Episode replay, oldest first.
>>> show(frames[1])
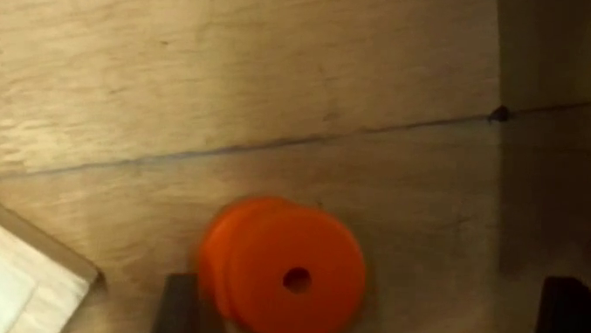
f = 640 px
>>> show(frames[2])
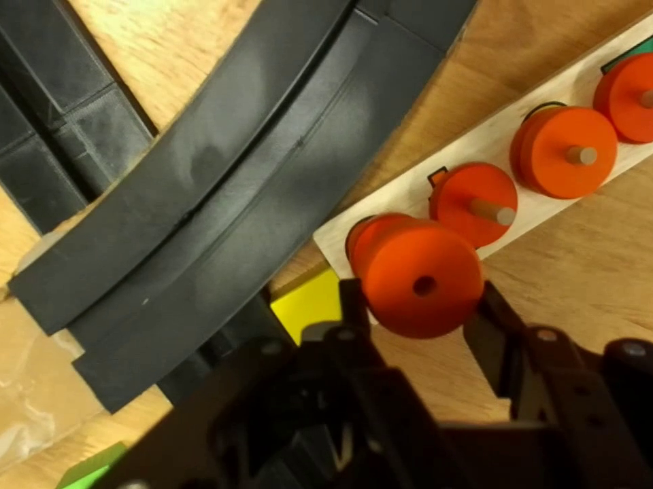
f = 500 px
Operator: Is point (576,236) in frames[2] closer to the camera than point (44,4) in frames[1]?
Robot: no
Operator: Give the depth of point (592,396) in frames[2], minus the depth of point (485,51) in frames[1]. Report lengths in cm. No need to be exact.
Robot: -9 centimeters
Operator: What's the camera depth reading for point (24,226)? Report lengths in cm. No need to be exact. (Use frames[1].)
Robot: 17 centimeters
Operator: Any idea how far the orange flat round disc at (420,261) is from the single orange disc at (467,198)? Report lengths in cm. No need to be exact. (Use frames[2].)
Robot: 7 centimeters
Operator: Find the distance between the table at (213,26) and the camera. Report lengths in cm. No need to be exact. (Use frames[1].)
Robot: 17 centimeters
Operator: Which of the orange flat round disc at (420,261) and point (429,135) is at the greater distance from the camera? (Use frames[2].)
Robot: point (429,135)
